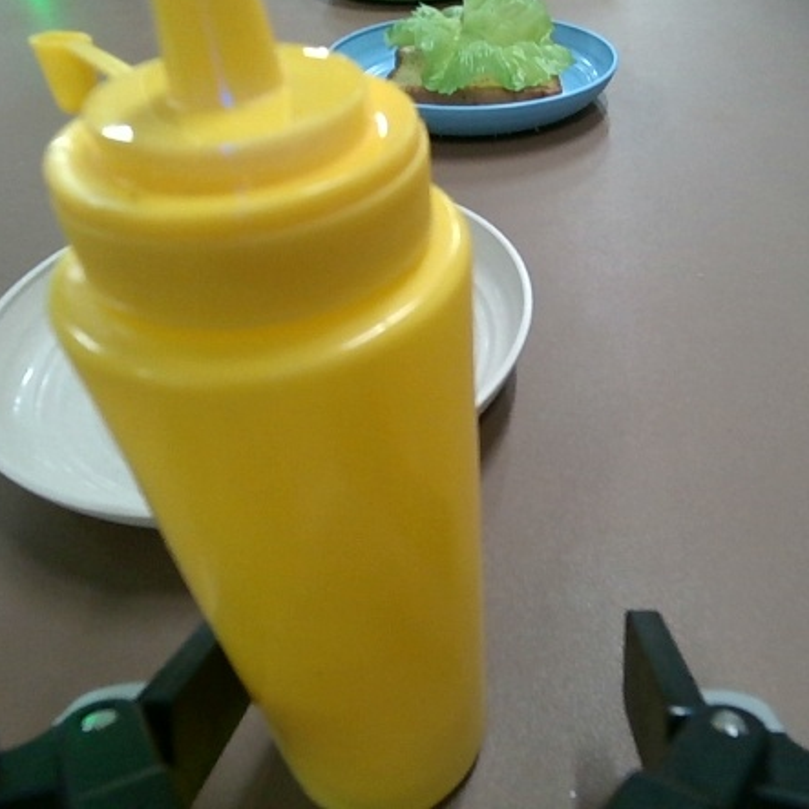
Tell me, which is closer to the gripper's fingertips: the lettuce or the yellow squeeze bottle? the yellow squeeze bottle
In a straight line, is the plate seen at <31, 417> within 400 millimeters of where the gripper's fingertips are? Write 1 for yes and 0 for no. 1
